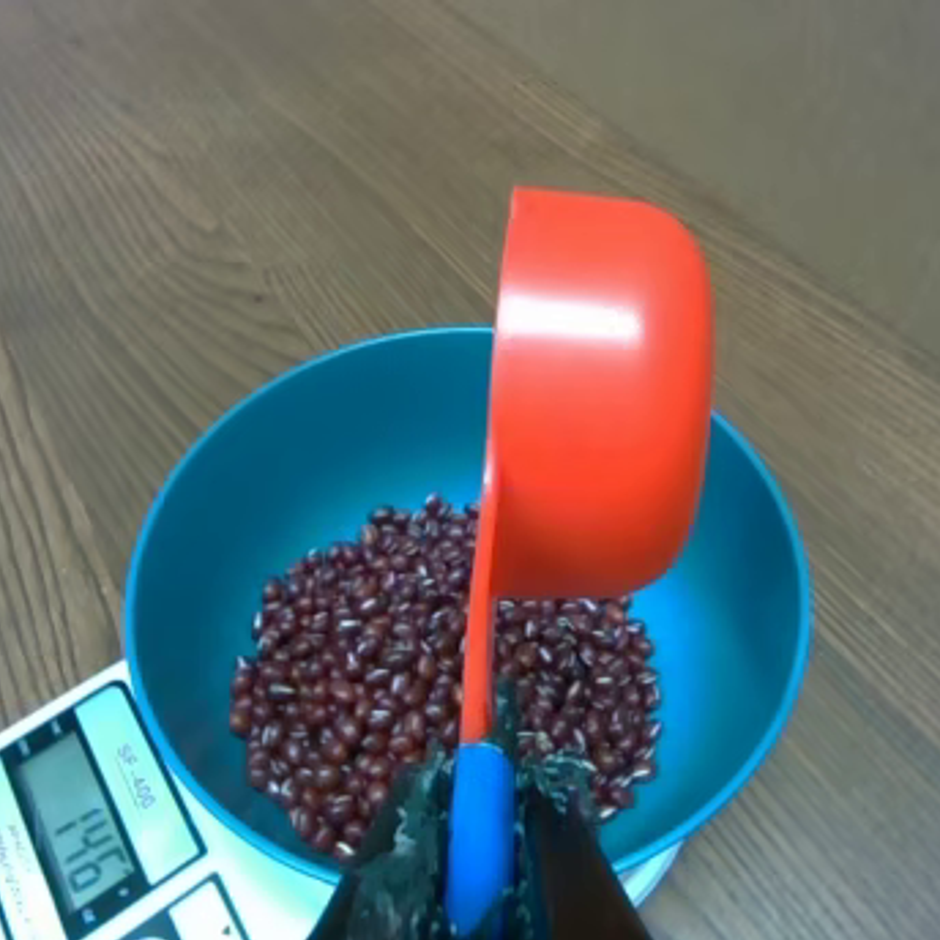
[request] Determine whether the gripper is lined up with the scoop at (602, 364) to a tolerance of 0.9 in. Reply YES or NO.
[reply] NO.
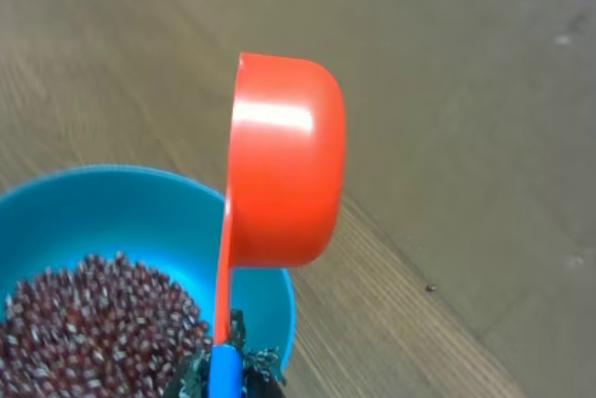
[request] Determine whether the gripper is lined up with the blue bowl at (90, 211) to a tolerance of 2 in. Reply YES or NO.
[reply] NO.
